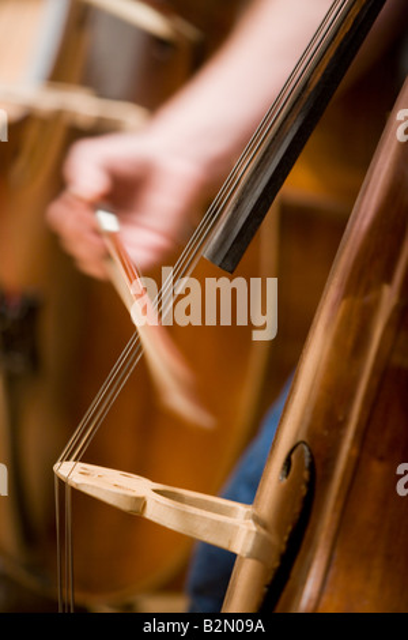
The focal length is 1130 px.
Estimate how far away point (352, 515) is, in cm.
108.7
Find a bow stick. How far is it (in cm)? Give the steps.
Pixel: (153, 330)
Endpoints: (98, 210), (199, 425)
Size in the image = √((199 − 98)² + (425 − 210)²) = 238 px
Real size ≈ 28.0 cm
Depth = focal length × real size ÷ size in the image = 1130 × 28.0 ÷ 238 = 132.9 cm
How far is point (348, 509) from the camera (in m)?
1.087
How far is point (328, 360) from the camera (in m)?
1.102
